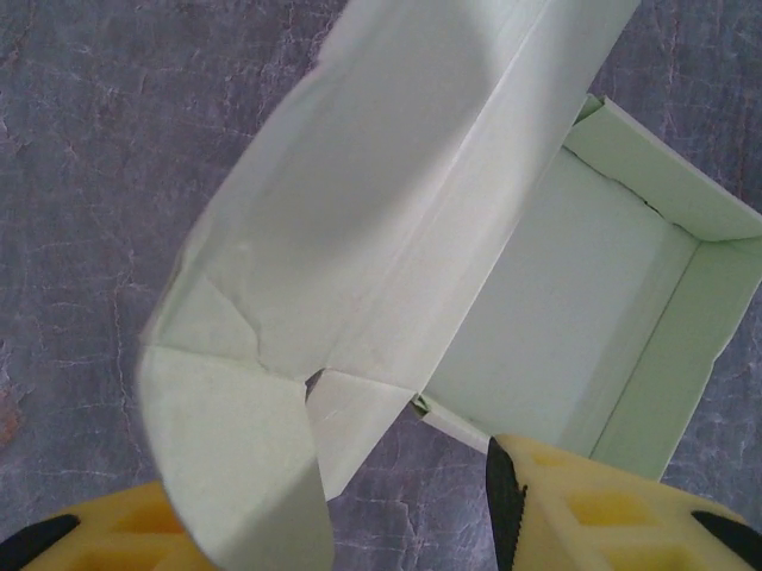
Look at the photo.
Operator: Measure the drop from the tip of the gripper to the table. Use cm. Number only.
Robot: 12.0
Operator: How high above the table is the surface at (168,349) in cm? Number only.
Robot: 16.1
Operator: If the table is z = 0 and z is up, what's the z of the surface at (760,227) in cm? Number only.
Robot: 3.8
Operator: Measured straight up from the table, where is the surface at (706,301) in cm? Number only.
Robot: 2.1
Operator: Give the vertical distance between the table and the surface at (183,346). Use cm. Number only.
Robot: 15.9
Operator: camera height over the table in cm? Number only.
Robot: 21.2
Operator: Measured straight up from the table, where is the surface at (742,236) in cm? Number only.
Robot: 2.6
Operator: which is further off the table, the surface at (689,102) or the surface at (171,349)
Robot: surface at (171,349)
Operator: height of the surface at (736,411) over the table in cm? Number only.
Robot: 0.0
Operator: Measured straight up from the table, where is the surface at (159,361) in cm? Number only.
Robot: 16.2
